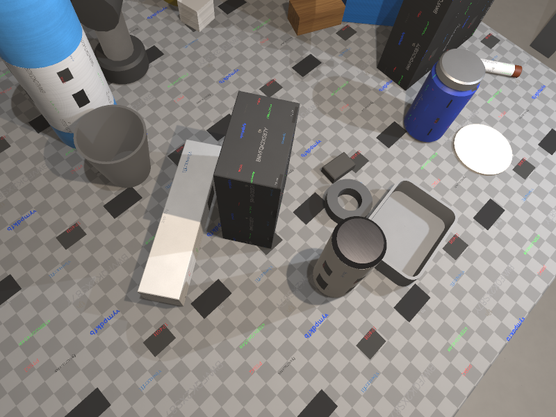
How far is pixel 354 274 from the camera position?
1.332 feet

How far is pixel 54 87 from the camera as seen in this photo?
17.84 inches

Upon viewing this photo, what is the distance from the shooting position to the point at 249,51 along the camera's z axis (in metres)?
0.66

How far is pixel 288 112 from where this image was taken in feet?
1.34

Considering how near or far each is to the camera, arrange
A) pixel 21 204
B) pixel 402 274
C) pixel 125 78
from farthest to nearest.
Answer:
pixel 125 78 > pixel 21 204 > pixel 402 274

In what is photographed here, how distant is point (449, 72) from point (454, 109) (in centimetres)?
5.5

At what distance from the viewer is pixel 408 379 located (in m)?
0.47

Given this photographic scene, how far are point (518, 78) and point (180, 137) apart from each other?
21.17 inches

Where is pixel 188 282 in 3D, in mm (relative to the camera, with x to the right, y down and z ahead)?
(-105, 87, 494)

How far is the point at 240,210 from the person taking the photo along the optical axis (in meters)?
0.44

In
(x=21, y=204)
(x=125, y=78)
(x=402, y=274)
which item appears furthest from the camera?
(x=125, y=78)

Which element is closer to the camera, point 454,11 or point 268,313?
point 268,313

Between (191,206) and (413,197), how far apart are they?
0.956ft

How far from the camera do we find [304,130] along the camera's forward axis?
1.977 feet

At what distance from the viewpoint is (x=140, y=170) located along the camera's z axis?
0.52 m

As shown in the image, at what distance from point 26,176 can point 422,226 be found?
0.52 meters

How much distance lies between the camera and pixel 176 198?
1.654 feet

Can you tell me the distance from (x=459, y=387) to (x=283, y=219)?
282 millimetres

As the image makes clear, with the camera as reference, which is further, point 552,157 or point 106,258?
point 552,157

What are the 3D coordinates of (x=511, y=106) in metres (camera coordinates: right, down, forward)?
(0.359, -0.157, 0.646)

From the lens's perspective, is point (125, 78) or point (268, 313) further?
point (125, 78)

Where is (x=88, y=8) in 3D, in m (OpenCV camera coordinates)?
(-0.224, -0.237, 0.497)

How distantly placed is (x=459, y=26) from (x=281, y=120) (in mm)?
369
